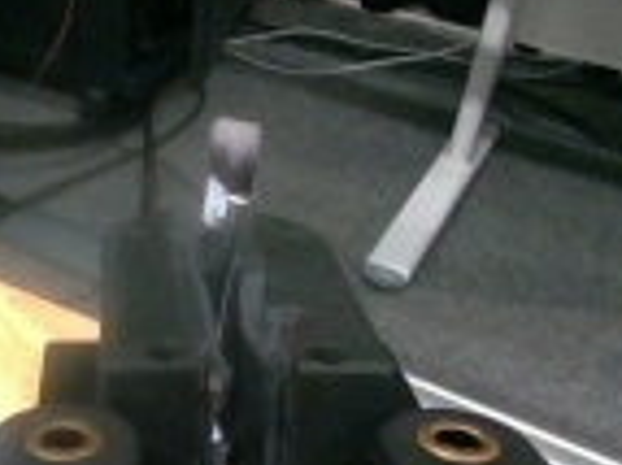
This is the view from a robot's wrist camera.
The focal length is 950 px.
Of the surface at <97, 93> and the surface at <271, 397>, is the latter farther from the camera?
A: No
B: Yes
A
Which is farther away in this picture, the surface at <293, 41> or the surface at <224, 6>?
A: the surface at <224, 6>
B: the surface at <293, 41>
B
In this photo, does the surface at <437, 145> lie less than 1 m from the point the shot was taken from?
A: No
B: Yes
A
